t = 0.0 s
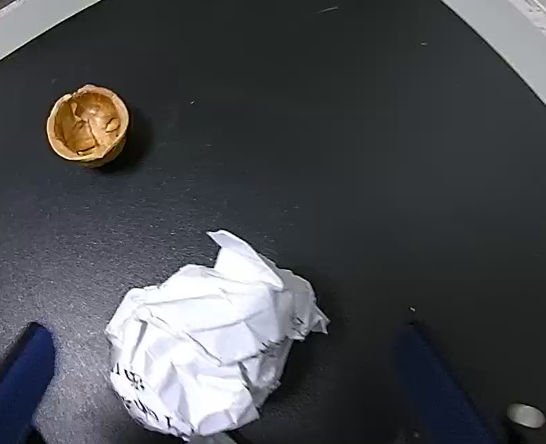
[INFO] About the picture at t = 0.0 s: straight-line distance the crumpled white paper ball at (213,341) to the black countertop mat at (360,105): 4.8 inches
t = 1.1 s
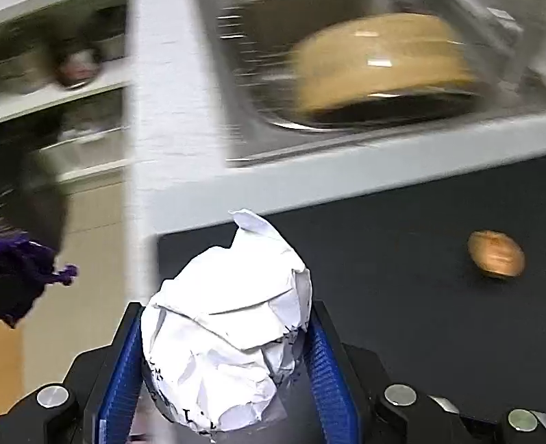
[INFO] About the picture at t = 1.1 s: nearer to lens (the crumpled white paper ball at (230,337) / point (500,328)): The crumpled white paper ball at (230,337)
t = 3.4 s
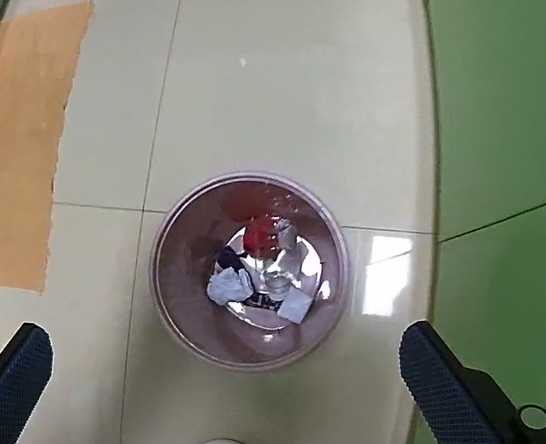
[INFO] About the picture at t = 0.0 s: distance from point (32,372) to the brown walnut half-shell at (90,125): 4.3 inches
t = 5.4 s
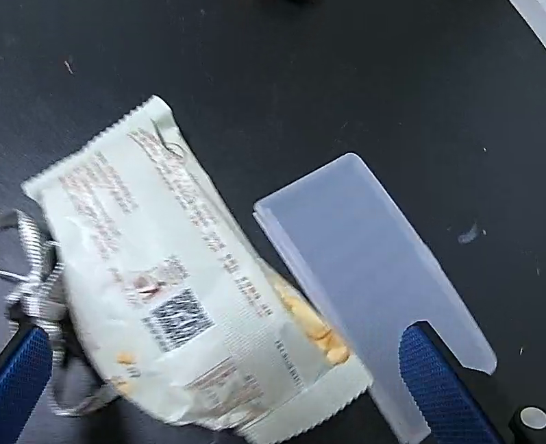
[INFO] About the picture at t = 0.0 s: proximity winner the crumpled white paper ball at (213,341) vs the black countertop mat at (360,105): The crumpled white paper ball
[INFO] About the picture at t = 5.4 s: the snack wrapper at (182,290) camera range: 4.7 inches
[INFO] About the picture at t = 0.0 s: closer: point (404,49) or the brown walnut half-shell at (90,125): The brown walnut half-shell at (90,125)
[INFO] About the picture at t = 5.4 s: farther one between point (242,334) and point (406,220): Point (406,220)
